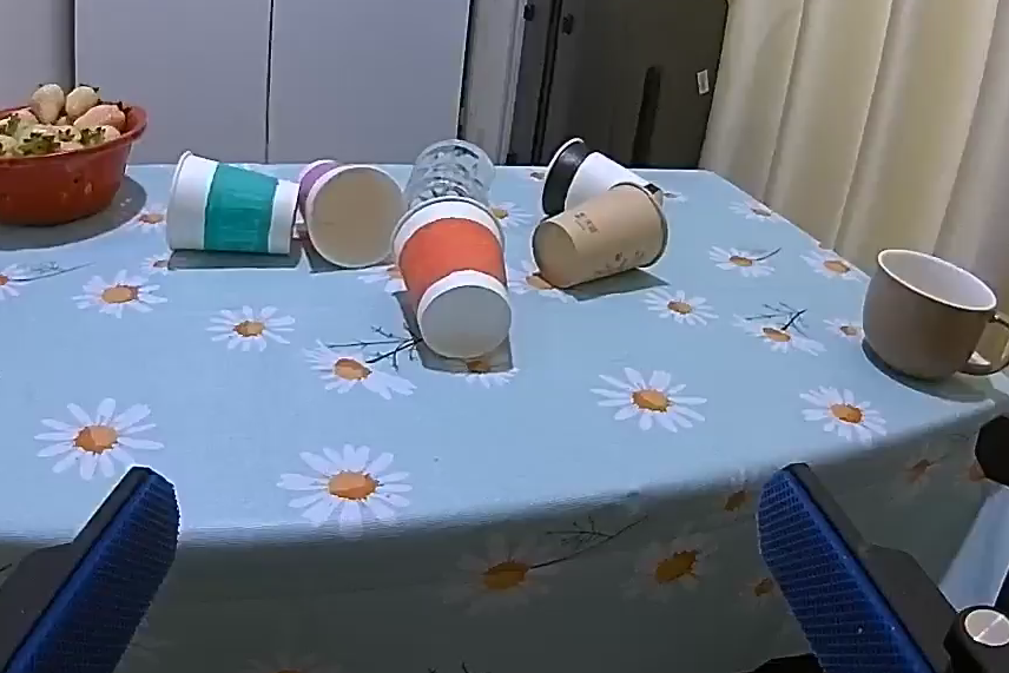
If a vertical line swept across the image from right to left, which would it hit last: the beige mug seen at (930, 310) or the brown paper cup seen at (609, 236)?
The brown paper cup.

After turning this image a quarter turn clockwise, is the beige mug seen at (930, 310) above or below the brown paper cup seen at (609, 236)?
Below.

